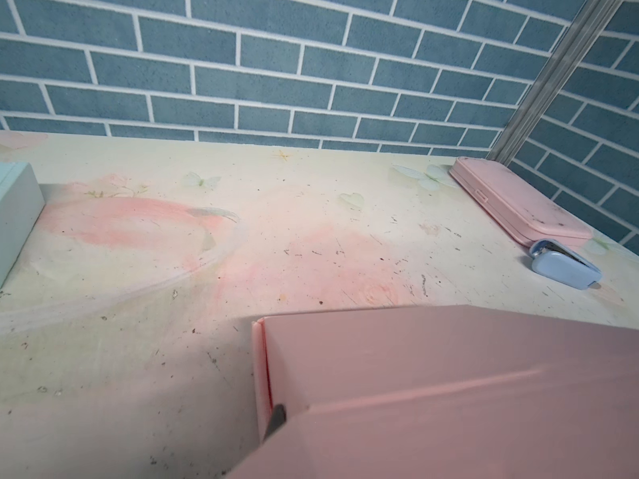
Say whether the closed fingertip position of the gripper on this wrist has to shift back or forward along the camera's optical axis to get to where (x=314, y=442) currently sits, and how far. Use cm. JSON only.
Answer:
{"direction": "back", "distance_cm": 2.3}

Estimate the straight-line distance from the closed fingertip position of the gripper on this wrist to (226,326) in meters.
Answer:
0.112

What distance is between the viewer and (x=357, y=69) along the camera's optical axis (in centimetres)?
46.3

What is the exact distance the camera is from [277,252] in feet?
0.852

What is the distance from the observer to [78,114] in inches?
14.00

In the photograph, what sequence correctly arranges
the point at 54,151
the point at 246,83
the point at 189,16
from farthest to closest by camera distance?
the point at 246,83 > the point at 189,16 > the point at 54,151

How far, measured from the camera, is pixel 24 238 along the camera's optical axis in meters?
0.192

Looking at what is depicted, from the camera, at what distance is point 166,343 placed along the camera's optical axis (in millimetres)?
165

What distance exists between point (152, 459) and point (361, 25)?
20.53 inches

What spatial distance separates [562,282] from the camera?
0.336 metres

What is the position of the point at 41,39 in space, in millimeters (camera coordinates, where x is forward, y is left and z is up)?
(304, 336, 226)

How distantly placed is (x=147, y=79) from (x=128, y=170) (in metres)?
0.143

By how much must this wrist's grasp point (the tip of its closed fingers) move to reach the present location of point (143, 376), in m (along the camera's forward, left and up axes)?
(0.058, 0.095, -0.020)

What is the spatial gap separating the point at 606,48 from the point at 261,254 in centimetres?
68.2

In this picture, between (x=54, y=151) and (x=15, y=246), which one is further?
(x=54, y=151)

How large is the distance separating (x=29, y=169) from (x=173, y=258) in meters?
0.141

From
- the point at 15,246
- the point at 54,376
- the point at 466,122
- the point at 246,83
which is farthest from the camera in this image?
the point at 466,122

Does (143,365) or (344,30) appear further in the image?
(344,30)

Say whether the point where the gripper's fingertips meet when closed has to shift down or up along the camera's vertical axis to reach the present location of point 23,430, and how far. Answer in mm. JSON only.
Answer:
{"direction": "down", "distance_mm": 33}

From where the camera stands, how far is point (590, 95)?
564mm

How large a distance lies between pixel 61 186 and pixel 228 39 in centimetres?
27.4

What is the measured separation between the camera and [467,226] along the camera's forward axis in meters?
0.389

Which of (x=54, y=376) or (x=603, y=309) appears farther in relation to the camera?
(x=603, y=309)

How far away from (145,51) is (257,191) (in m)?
0.233

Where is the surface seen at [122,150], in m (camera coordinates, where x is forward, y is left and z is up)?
(0.334, 0.261, 0.110)

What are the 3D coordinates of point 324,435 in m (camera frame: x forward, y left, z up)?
(0.066, -0.001, -0.047)

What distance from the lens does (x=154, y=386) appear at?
144mm
